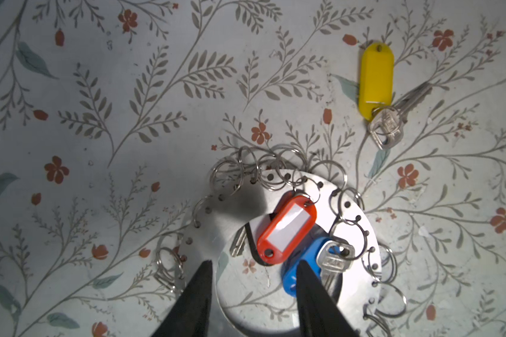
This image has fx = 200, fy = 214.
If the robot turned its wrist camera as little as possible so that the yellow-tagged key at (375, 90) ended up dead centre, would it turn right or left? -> right
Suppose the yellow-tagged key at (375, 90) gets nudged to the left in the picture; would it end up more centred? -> yes
